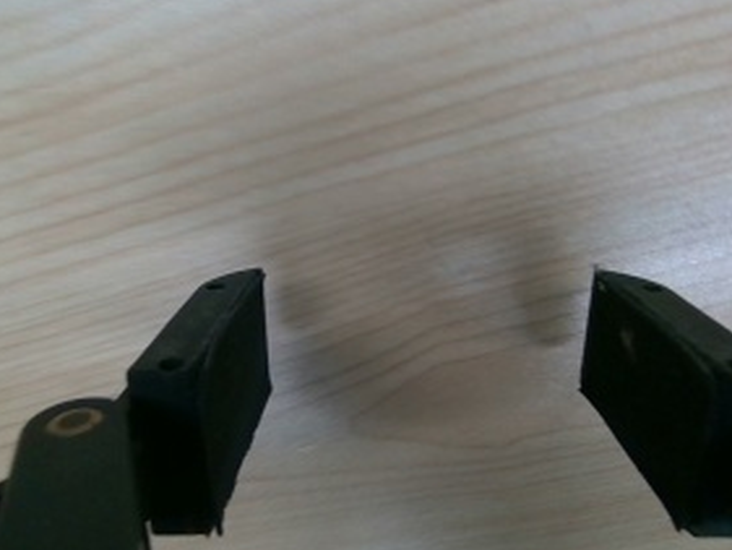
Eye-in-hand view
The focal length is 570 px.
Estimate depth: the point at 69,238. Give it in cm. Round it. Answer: Around 12 cm.
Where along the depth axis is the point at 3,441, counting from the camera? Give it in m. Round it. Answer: Around 0.13 m.
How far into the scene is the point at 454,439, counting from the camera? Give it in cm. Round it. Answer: Around 12 cm.
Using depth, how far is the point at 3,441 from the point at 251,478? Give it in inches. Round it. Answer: Around 2 in.
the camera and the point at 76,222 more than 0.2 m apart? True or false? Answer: False.
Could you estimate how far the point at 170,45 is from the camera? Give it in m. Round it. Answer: Around 0.10 m.
